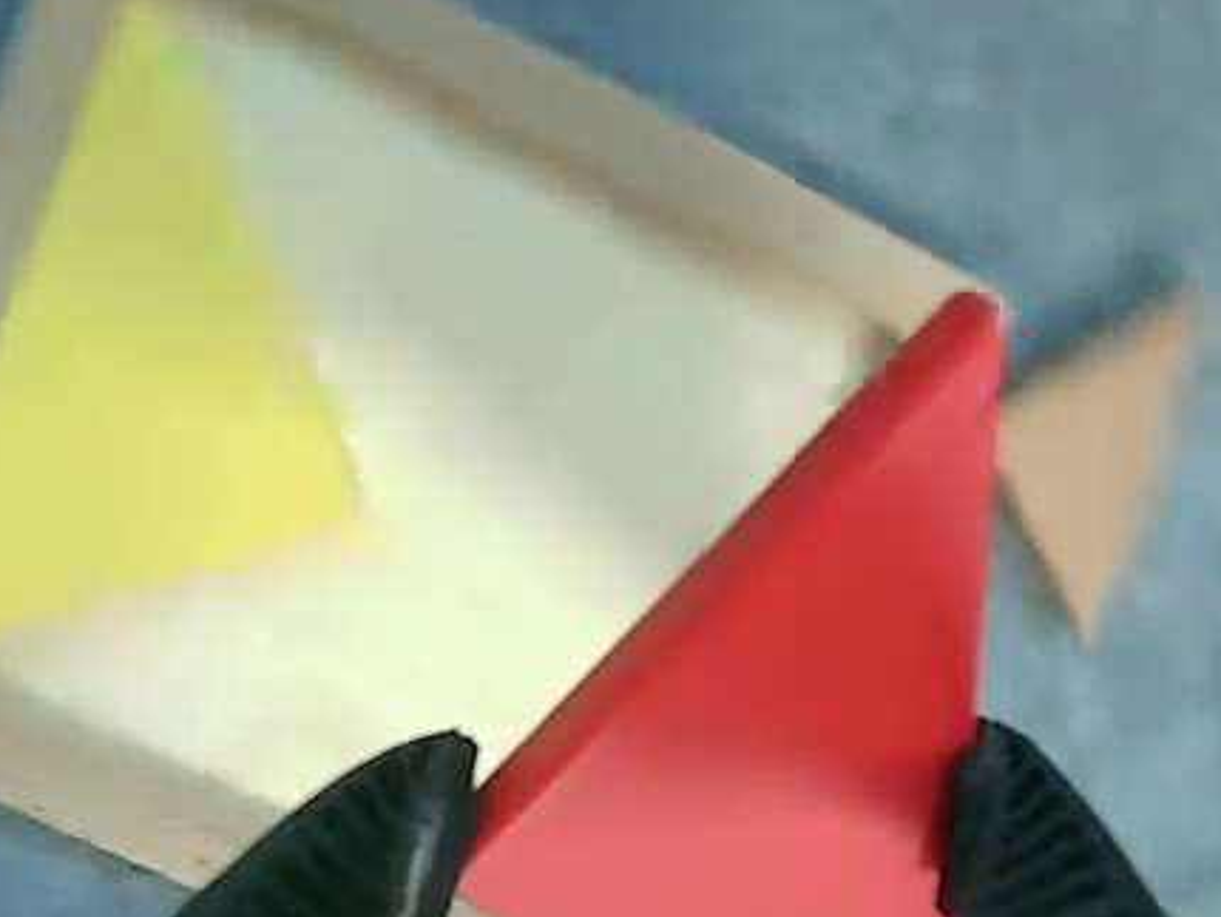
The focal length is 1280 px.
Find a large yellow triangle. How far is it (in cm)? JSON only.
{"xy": [149, 435], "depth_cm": 16.0}
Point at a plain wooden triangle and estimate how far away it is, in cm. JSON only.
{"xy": [1083, 432], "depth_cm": 16.6}
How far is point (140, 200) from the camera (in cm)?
15.4
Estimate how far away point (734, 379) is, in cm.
16.9
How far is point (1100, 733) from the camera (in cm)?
18.5
